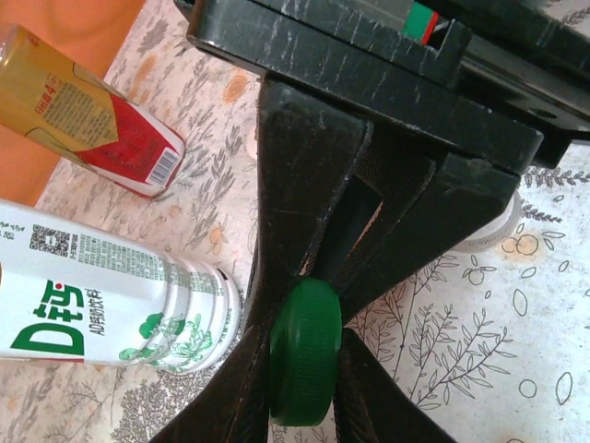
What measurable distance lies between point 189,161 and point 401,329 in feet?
0.755

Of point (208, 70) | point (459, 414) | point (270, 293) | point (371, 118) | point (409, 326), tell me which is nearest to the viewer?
point (371, 118)

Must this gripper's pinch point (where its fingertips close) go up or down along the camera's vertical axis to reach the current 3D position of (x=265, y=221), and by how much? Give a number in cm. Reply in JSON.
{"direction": "up", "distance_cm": 3.3}

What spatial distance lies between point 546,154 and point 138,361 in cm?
18.6

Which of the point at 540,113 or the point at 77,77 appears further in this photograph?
the point at 77,77

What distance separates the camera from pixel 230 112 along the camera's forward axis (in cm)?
30.7

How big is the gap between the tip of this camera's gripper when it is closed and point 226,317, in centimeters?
11.7

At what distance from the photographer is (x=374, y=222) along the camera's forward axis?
89 millimetres

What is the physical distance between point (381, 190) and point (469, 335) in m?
0.093

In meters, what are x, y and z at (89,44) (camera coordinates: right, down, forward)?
(-0.316, -0.270, 0.547)

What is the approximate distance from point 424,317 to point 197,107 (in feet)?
0.915

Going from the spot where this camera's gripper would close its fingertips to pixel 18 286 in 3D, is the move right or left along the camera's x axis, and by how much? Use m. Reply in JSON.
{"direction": "left", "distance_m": 0.099}

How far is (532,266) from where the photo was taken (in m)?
0.145

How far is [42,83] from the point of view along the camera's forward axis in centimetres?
23.2

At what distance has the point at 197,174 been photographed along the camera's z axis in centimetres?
30.0

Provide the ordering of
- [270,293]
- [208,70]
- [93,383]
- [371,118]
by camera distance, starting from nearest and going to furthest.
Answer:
[371,118] → [270,293] → [93,383] → [208,70]

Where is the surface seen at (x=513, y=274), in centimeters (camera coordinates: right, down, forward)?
(9.0, 2.2, 14.8)

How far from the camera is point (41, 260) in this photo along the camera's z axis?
133mm

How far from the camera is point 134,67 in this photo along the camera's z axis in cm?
47.3

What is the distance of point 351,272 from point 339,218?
0.030m

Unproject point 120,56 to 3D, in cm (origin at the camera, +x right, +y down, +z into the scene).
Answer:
(-25.6, -23.9, 52.1)

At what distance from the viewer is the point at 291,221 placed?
7.6 centimetres

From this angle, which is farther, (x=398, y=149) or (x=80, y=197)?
(x=80, y=197)

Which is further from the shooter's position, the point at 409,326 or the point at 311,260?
the point at 409,326

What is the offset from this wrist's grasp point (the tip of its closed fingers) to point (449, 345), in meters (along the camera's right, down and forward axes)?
(0.063, 0.020, 0.056)

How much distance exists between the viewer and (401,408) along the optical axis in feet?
0.182

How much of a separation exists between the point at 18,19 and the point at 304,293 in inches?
24.29
